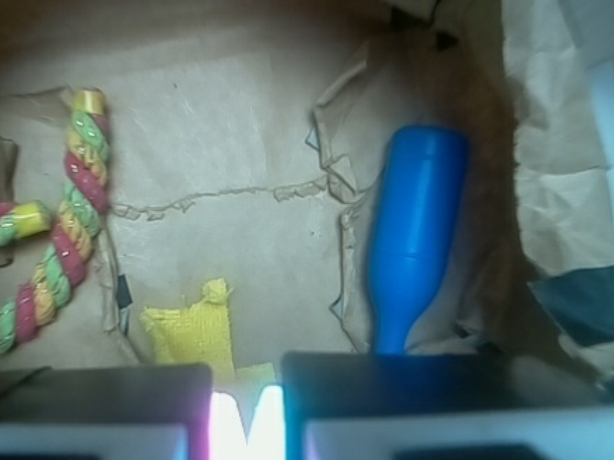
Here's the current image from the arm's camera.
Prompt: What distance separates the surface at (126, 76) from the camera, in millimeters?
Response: 189

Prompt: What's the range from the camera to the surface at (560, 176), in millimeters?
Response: 138

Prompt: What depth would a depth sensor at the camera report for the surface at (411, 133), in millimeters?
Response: 211

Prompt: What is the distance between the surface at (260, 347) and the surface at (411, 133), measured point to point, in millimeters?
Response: 116

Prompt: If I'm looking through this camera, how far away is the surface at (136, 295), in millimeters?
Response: 194

